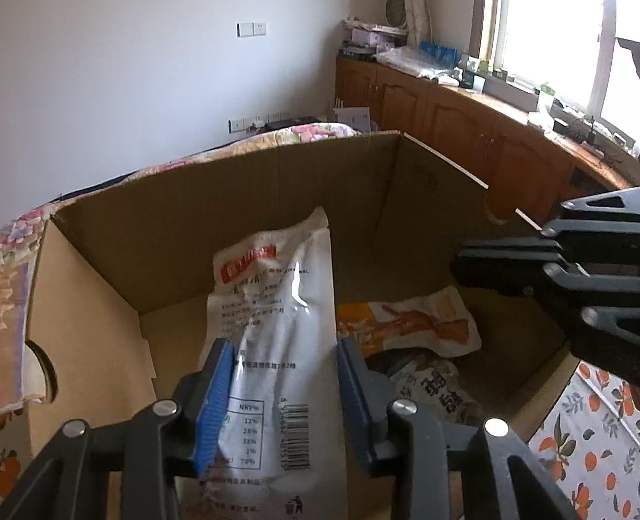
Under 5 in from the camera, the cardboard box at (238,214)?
No

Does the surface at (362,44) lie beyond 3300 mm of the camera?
No

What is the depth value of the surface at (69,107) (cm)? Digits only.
107.8

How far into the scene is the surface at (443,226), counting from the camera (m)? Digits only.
0.265

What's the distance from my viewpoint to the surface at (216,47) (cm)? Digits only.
135.8

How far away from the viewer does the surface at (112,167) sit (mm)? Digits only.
1440

